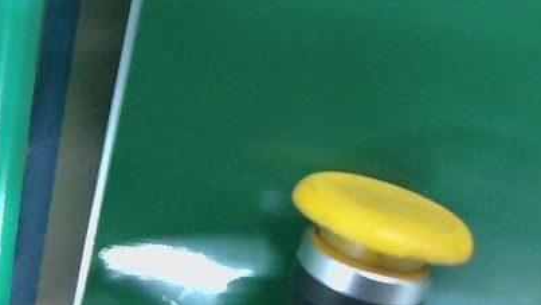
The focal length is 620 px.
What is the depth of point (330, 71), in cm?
13.6
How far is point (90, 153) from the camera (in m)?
0.20
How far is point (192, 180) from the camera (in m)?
0.14
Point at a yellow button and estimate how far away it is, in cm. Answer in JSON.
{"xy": [375, 221], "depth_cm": 12.4}
